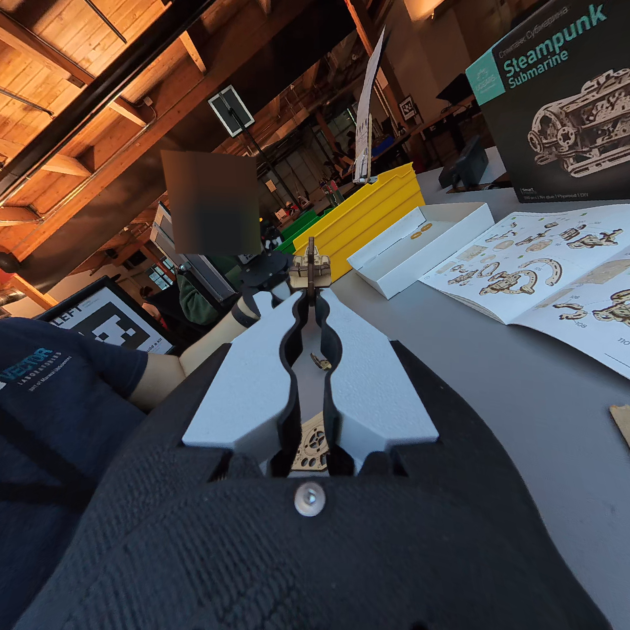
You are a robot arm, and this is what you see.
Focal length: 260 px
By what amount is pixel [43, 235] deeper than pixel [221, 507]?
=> About 4500 millimetres.
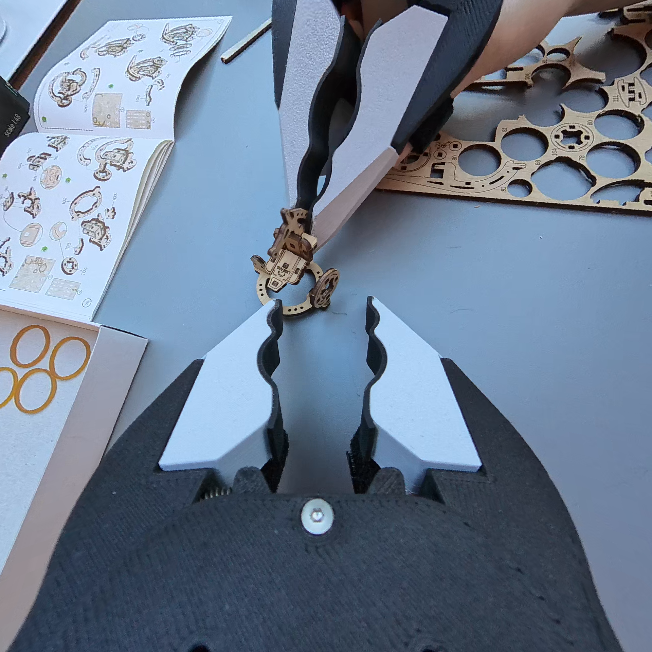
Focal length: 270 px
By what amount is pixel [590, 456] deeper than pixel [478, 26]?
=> About 30 millimetres.
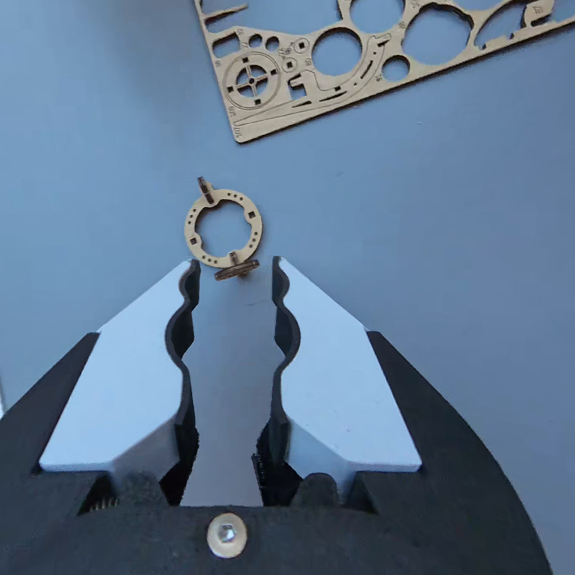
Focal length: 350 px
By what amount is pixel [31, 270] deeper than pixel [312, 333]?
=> About 88 millimetres.
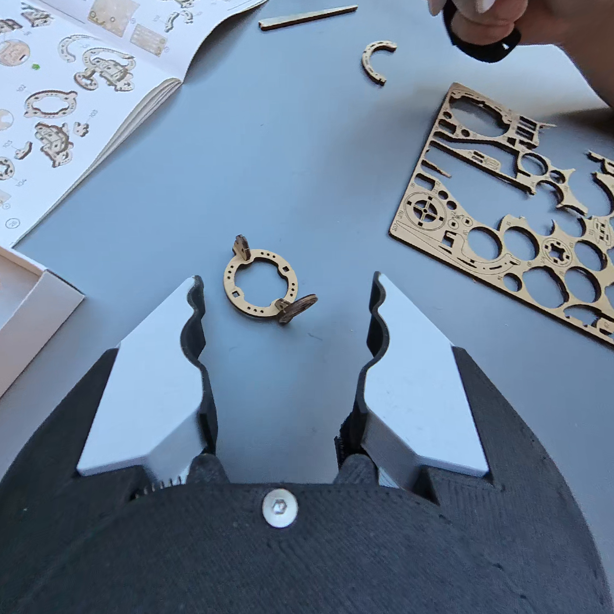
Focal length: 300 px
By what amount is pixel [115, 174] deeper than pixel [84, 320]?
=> About 27 millimetres.
